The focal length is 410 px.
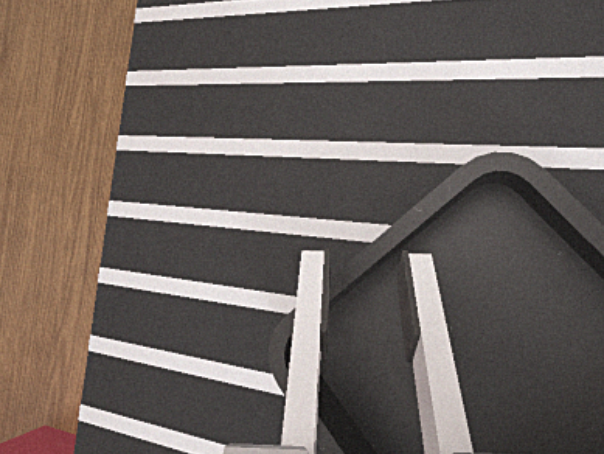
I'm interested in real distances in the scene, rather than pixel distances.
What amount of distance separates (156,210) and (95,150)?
1.424 meters

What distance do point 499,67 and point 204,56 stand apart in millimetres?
139

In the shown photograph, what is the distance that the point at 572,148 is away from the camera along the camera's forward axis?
14.6 cm

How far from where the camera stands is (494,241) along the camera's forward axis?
151 mm

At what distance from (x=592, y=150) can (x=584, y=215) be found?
0.039 metres

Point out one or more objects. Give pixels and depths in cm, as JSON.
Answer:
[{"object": "tray", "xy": [538, 355], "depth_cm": 14.3}]

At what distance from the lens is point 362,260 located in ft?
0.474

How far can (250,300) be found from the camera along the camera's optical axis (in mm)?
187

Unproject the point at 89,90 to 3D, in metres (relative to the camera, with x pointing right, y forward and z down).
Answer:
(-0.754, 1.486, -0.482)

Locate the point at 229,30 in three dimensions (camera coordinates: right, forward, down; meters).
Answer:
(-0.036, 0.203, -0.097)

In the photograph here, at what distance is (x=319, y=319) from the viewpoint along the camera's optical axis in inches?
4.32

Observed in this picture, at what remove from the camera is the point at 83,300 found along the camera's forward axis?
1.419 meters

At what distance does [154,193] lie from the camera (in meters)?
0.211

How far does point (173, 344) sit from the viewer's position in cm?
20.0

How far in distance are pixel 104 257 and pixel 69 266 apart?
1423 mm
